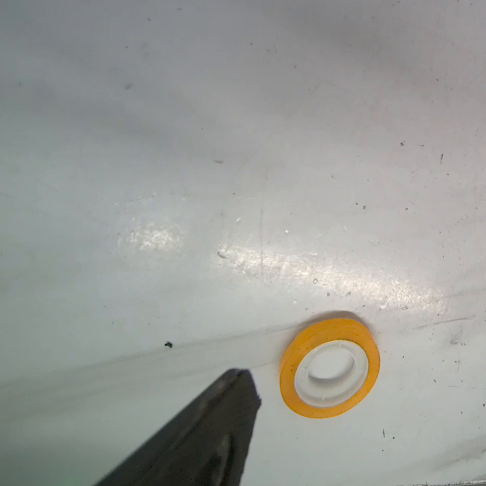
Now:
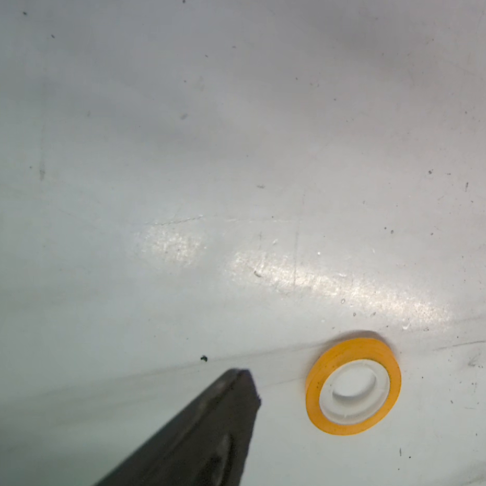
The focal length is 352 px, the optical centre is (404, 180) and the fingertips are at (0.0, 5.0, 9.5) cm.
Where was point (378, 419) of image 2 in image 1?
[357, 401]
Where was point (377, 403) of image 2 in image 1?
[355, 384]
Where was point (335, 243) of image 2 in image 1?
[303, 221]
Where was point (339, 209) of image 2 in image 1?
[306, 184]
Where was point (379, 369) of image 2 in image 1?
[356, 350]
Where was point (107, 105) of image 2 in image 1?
[39, 76]
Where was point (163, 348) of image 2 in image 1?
[123, 336]
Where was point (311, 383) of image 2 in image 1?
[285, 367]
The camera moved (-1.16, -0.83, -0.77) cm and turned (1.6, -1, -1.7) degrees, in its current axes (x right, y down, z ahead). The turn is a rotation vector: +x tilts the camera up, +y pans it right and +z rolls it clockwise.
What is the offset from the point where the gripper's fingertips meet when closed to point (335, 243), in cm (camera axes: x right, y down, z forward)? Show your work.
Match in image 1: (303, 221)
Lens distortion: small
Corrected for the turn = (303, 221) rotated by (-1.6, 1, 1.7) degrees = (308, 228)
Parallax in x = 308 - 335 = -27 px
Pixels from centre = 308 - 404 = -96 px
Depth = (focal length × move right - pixels from centre × move ahead) / parallax = (352 × (-1.16) - (-96) × (-0.77)) / (-27) = (-408.32 - 73.92) / (-27) = -482.24 / (-27) = 17.9 cm
Right of the camera ≈ -3.5 cm
Down from the camera ≈ 3.0 cm
From the fingertips = (right, down, depth) - fingertips = (-3.5, 3.0, 17.9) - (0.0, 5.0, 9.5) = (-3.5, -2.0, 8.4) cm
Is that point where the fingertips would close? no
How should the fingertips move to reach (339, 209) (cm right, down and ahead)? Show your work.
Match in image 1: (306, 184)
Lens distortion: small
Corrected for the turn = (306, 184) rotated by (-1.6, 1, 1.7) degrees = (312, 191)
Parallax in x = 312 - 339 = -27 px
Pixels from centre = 312 - 404 = -92 px
Depth = (focal length × move right - pixels from centre × move ahead) / parallax = (352 × (-1.16) - (-92) × (-0.77)) / (-27) = (-408.32 - 70.84) / (-27) = -479.16 / (-27) = 17.7 cm
Right of the camera = (x - centre x) × depth / focal length = (339 - 404) × 17.7 / 352 = -3.3 cm
Down from the camera = (y - centre y) × depth / focal length = (209 - 180) × 17.7 / 352 = 1.5 cm
From the fingertips = (right, down, depth) - fingertips = (-3.3, 1.5, 17.7) - (0.0, 5.0, 9.5) = (-3.3, -3.5, 8.2) cm
Is that point where the fingertips would close? no
